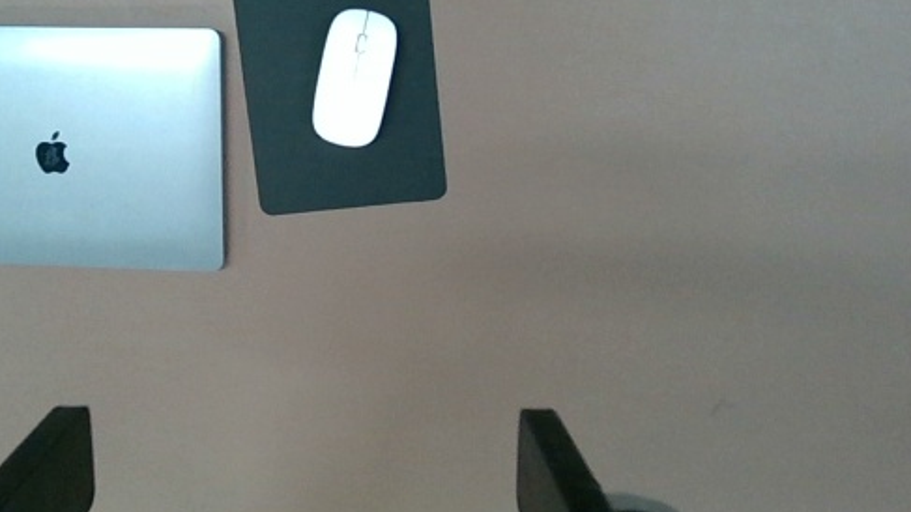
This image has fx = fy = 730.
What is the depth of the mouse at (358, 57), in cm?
59.7
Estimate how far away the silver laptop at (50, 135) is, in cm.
65.0
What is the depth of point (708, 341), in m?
0.640
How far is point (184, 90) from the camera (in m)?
0.618
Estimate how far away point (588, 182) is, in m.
0.623
